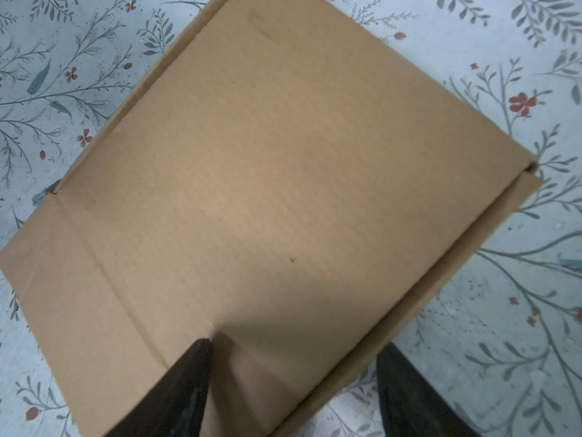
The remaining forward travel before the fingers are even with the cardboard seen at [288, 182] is 33 mm.
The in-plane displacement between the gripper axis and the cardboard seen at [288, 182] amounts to 1 mm left and 52 mm up.
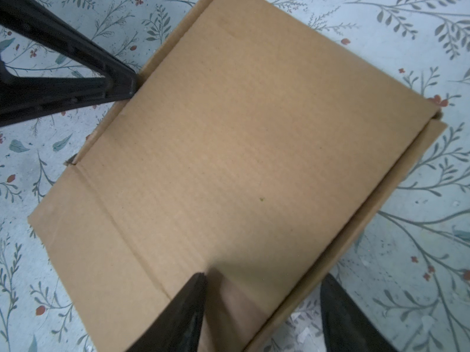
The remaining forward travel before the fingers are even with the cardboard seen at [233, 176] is 29 mm.
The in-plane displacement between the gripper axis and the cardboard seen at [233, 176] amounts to 14 mm left and 39 mm up.
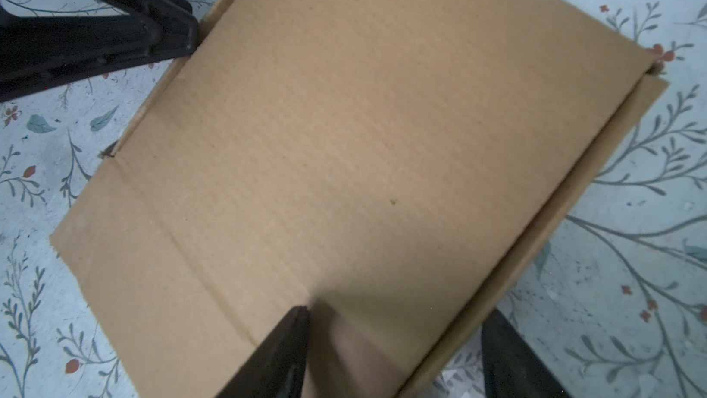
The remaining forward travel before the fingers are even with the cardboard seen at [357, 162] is 28 mm.
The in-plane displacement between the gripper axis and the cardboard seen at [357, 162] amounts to 12 mm left and 40 mm up.
